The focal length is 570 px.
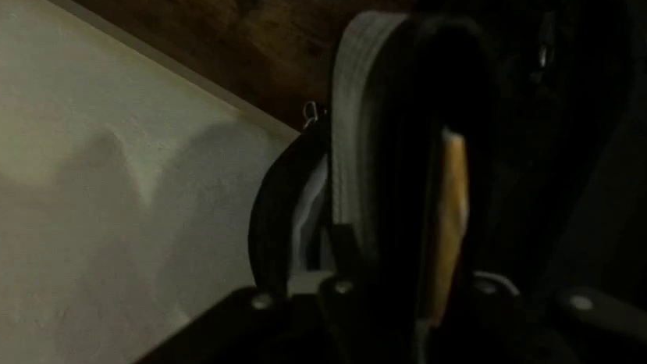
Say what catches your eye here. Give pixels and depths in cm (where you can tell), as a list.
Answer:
- wallet [353, 122]
- bag [580, 139]: 34.2 cm

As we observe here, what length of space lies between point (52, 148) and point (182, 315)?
0.184m

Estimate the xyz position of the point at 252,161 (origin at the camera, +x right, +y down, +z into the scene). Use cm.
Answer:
(-7.4, -2.1, 58.8)

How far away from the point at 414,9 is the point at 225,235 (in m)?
0.277

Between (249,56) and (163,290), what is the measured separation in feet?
0.961

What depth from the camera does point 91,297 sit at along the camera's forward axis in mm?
368

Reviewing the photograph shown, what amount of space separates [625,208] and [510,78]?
0.095m

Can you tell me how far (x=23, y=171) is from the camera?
422mm

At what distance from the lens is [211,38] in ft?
1.981

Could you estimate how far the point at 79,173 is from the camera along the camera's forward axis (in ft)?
1.479

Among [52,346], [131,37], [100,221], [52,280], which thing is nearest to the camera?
[52,346]

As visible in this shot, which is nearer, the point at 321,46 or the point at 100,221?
the point at 100,221

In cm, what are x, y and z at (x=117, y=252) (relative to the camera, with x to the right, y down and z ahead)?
(-15.2, 5.2, 40.9)

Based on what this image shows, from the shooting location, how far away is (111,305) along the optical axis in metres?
0.372

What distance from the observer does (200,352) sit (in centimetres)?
10.0

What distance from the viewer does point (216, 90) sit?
2.075 ft

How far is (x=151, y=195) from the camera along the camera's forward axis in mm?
475

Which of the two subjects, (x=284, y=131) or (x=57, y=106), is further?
(x=284, y=131)
